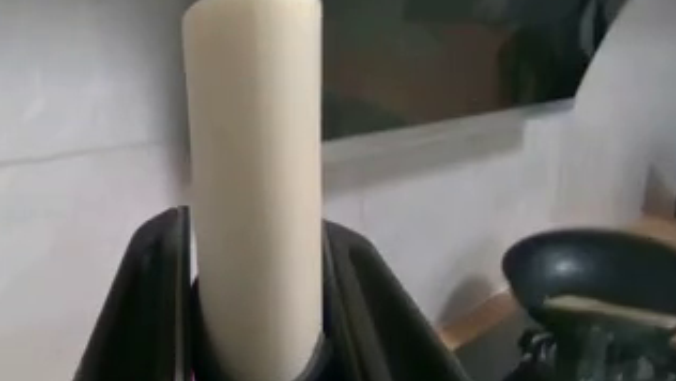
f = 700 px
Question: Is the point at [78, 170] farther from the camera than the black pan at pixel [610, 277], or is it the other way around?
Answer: black pan at pixel [610, 277]

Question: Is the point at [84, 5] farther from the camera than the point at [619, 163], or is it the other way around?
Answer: point at [619, 163]

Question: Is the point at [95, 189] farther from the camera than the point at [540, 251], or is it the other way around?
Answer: point at [540, 251]

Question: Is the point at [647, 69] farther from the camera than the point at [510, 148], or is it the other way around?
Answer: point at [647, 69]

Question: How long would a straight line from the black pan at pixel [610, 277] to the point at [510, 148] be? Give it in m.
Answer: 0.26

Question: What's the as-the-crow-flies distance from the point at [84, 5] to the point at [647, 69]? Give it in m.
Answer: 1.32

